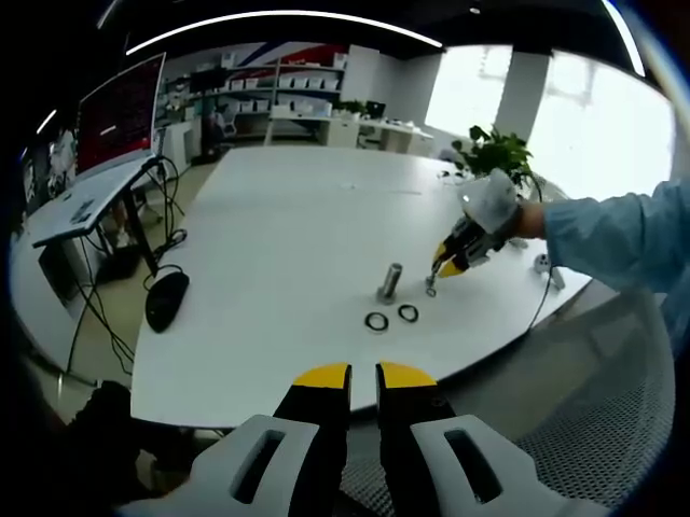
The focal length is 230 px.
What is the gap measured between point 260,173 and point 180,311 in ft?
1.959

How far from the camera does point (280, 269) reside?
38.5 cm

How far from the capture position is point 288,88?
4.077 meters

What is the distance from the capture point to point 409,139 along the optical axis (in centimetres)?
318.2

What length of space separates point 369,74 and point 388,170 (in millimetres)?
5306

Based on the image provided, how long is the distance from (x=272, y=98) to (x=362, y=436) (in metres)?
6.052

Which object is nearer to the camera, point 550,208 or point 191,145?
point 550,208

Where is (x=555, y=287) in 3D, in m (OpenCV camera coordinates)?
(0.577, 0.073, 0.487)

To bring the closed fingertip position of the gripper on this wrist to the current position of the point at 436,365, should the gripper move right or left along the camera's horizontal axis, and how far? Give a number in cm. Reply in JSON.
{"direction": "right", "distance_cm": 11.1}

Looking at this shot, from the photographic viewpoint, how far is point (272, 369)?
249 mm

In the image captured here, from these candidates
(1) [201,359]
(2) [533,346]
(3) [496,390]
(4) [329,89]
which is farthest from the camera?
(4) [329,89]

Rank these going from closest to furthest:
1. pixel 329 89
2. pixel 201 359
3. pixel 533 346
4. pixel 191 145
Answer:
1. pixel 201 359
2. pixel 533 346
3. pixel 191 145
4. pixel 329 89

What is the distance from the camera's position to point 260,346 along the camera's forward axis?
27.0 cm

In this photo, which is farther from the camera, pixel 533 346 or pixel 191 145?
pixel 191 145

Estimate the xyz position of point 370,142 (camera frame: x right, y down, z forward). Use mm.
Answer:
(209, -2498, 4294)

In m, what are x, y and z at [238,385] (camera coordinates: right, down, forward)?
(-0.149, 0.150, 0.221)

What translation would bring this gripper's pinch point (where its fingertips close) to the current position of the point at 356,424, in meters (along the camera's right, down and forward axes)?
(-0.002, 0.139, 0.093)

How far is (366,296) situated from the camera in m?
0.372

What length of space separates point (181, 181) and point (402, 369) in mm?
3847

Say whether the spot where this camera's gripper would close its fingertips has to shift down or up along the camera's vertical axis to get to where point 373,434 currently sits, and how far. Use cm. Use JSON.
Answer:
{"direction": "down", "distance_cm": 15.0}

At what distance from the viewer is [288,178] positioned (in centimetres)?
70.9

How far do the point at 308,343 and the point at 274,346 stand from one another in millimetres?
48

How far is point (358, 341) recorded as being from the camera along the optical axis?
0.305 meters

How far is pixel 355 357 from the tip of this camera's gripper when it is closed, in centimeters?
17.9

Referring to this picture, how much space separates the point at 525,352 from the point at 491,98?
3.695 metres

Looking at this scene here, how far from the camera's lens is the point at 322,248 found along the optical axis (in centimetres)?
44.9
